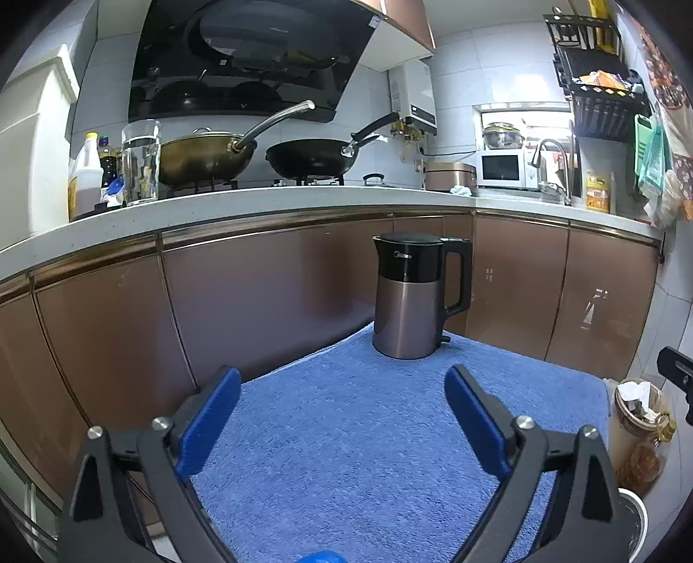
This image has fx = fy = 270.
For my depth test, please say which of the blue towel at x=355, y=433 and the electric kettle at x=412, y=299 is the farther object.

electric kettle

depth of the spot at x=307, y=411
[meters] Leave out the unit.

0.385

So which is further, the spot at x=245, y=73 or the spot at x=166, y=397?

spot at x=245, y=73

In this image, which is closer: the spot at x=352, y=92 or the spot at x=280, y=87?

spot at x=280, y=87

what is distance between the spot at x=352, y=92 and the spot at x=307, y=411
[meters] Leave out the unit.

1.473

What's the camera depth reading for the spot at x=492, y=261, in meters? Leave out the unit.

1.038

